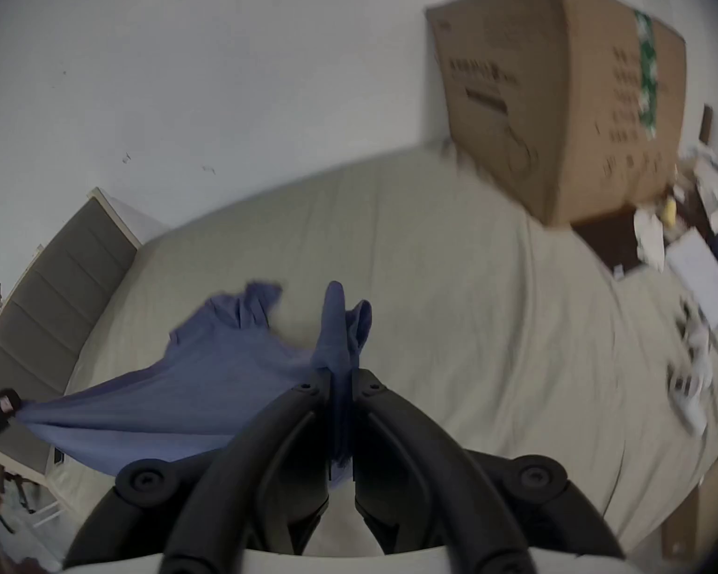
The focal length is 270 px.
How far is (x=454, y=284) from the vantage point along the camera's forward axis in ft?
1.45

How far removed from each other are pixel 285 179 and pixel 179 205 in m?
0.50

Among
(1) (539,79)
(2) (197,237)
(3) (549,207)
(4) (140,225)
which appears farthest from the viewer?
(4) (140,225)

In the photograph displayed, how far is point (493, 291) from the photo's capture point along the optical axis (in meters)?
0.41

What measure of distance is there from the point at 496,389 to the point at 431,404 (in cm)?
9.1

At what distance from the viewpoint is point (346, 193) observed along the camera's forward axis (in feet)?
2.43

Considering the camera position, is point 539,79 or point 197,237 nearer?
point 539,79

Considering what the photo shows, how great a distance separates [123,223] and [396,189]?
1263 mm

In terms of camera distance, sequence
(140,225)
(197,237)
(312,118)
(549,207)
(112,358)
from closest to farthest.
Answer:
(549,207) → (112,358) → (312,118) → (197,237) → (140,225)

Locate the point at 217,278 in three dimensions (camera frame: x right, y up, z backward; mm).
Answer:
(-371, 16, -632)

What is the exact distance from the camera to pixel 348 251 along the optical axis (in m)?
0.57

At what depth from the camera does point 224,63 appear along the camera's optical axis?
574 millimetres

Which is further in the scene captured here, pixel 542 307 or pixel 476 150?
pixel 476 150

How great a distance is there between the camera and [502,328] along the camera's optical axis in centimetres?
36.7

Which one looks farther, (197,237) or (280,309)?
(197,237)

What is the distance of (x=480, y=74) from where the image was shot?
0.47 metres

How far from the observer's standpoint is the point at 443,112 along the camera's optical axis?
803mm

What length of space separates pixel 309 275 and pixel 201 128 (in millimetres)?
731

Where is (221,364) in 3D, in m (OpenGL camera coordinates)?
(-0.248, -0.147, -0.434)

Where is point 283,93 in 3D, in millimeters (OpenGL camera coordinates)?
(-244, 636, -696)

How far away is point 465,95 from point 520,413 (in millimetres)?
788

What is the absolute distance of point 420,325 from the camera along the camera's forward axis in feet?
1.35

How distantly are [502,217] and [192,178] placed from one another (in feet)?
3.52
